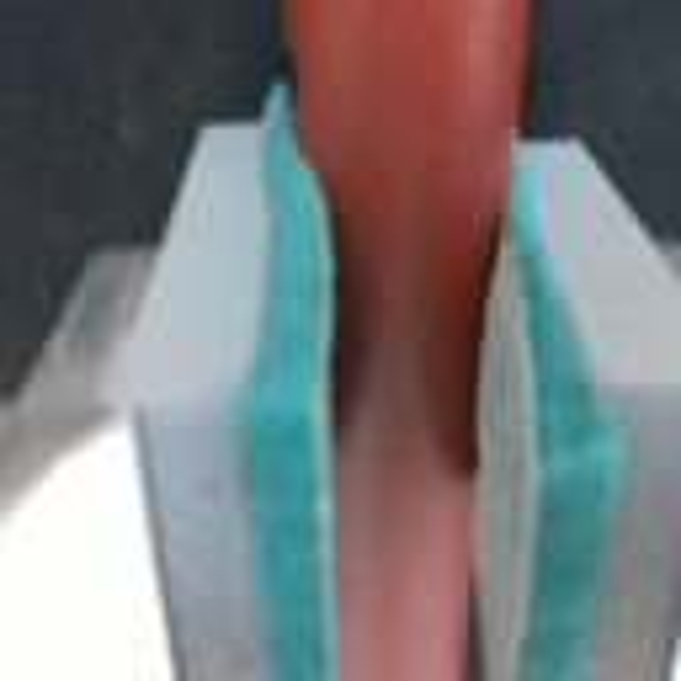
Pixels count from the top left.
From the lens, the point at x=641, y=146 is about 7.9 cm away.
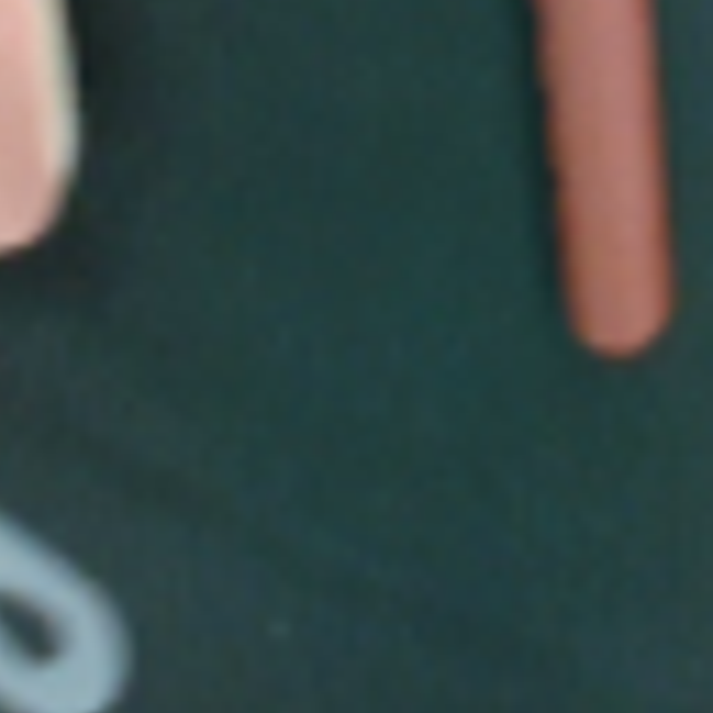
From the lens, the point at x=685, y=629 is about 29.1 cm away.
